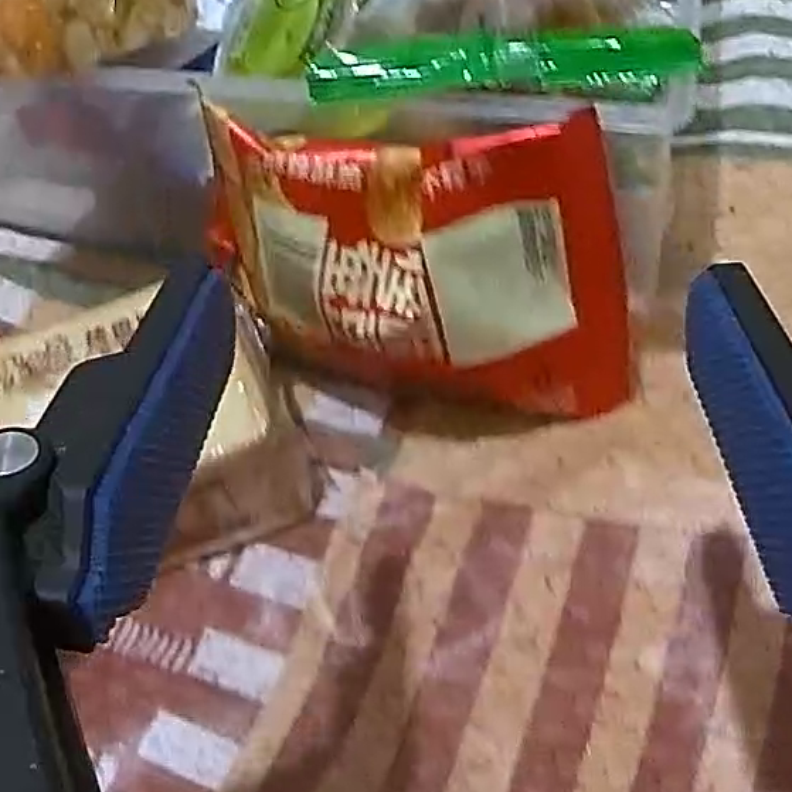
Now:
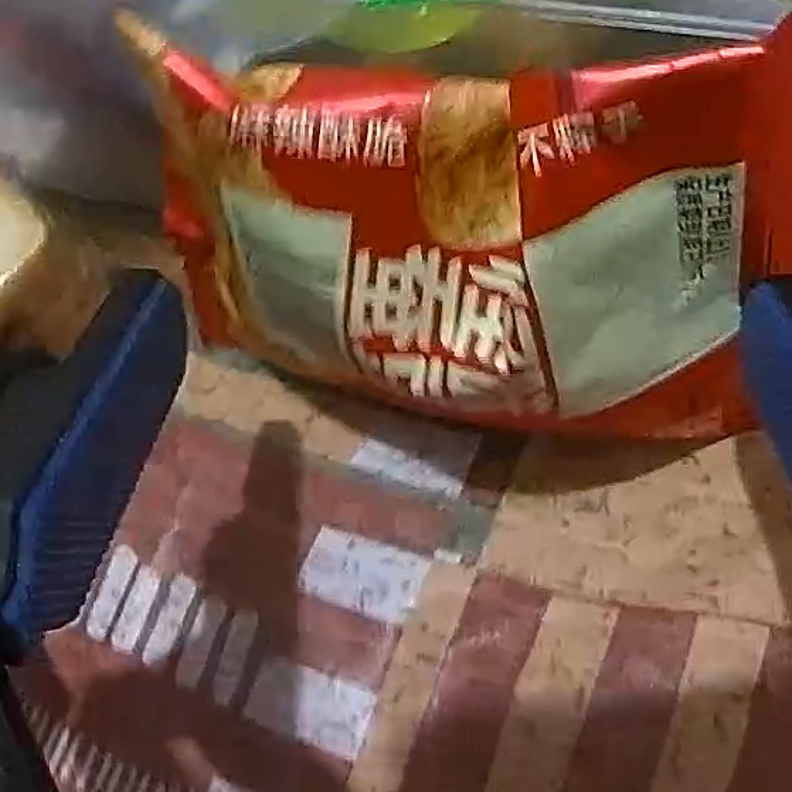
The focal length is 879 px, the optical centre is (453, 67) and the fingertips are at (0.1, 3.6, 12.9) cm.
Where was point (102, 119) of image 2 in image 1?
[129, 184]
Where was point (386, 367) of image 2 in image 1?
[342, 318]
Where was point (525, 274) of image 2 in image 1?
[423, 259]
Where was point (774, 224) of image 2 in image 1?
[584, 244]
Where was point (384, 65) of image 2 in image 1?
[348, 136]
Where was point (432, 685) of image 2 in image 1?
[356, 557]
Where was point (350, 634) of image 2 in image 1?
[302, 524]
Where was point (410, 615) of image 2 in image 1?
[343, 512]
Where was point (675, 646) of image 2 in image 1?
[519, 529]
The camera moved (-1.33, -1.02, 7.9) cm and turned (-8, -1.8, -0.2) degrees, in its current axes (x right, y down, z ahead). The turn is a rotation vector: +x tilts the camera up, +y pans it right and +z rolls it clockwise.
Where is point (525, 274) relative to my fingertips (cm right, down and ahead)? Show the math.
In image 1: (423, 259)
Lens distortion: small
With the camera's turn undone = (423, 259) rotated by (8, 1.8, 0.2) degrees = (451, 133)
Disparity in y = 133 - 274 = -141 px
Pixels from centre = 133 - 67 = 66 px
Depth = (focal length * move down - pixels from centre * move ahead) / disparity = (879 * (-1.02) - 66 * 7.9) / (-141) = (-896.58 - 521.4) / (-141) = -1417.98 / (-141) = 10.1 cm
Right of the camera = (x - centre x) * depth / focal length = (525 - 453) * 10.1 / 879 = 0.8 cm
Down from the camera = (y - centre y) * depth / focal length = (274 - 67) * 10.1 / 879 = 2.4 cm
From the fingertips = (right, down, depth) - fingertips = (0.8, 2.4, 10.1) - (0.1, 3.6, 12.9) = (0.7, -1.2, -2.8) cm
Between the fingers? no
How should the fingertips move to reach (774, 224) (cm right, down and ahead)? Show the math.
In image 1: (584, 244)
Lens distortion: too large to triangulate
Estimated depth ≈ 10.9 cm
Right of the camera ≈ 4.2 cm
Down from the camera ≈ 2.1 cm
From the fingertips = (right, down, depth) - fingertips = (4.2, 2.1, 10.9) - (0.1, 3.6, 12.9) = (4.1, -1.5, -2.0) cm
Between the fingers? no
